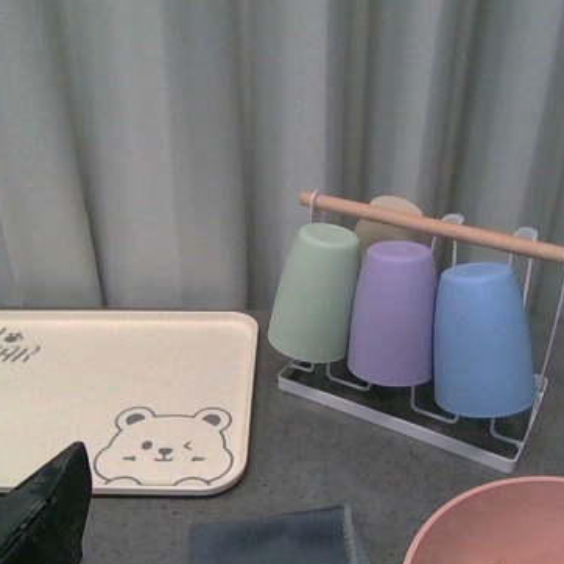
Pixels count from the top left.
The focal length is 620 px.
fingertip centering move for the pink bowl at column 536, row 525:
Right by 147 millimetres, then down by 231 millimetres.
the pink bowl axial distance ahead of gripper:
190 millimetres.
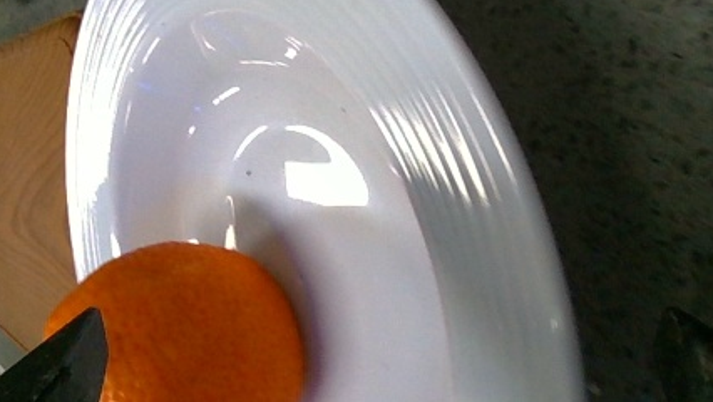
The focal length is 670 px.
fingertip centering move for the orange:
Left by 36 millimetres, then down by 55 millimetres.
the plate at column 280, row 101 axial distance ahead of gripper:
99 millimetres.
